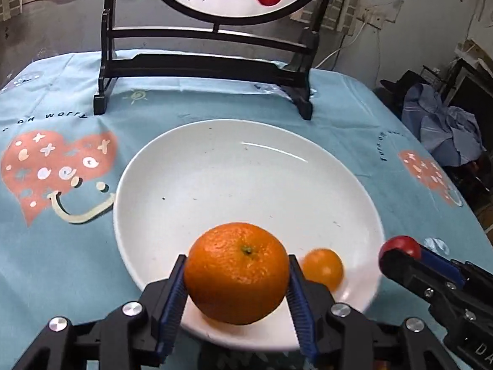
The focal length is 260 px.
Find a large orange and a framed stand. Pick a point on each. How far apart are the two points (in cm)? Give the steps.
Large orange: pixel (236, 268), depth: about 9.5 cm
Framed stand: pixel (292, 78), depth: about 44.2 cm
Gap across the image: about 26.7 cm
Depth gap = 44.2 - 9.5 = 34.7 cm
Total distance = sqrt(gap across the image^2 + depth gap^2) = sqrt(26.7^2 + 34.7^2) = 43.8 cm
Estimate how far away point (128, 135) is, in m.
0.290
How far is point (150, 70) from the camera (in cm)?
36.9
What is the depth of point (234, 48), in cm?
92.7
